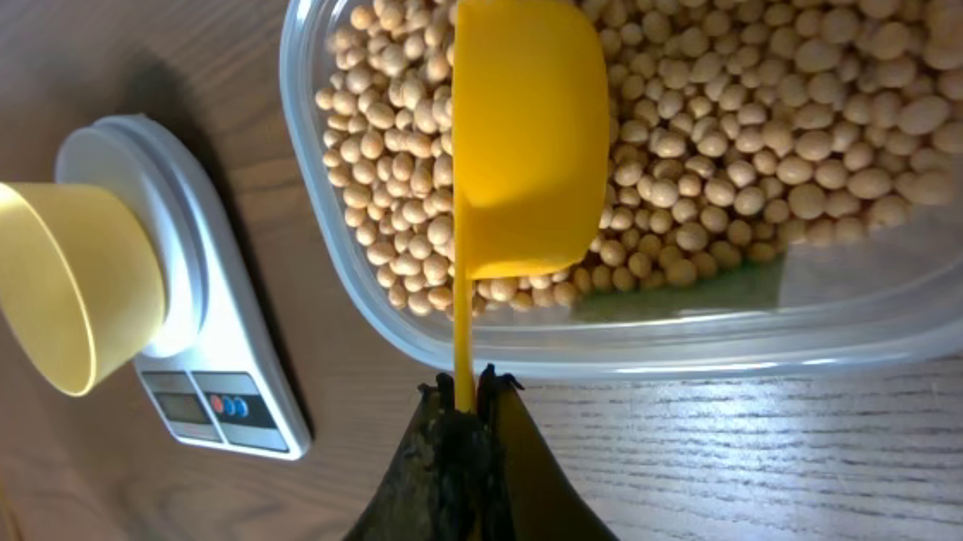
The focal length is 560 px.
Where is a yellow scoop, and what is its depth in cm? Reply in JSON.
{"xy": [529, 88], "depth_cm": 10.6}
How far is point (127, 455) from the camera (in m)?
0.513
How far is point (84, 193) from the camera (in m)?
0.286
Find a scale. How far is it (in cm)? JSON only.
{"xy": [208, 368], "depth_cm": 33.2}
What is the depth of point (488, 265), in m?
0.103
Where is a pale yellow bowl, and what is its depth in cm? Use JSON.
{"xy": [67, 249], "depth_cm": 25.4}
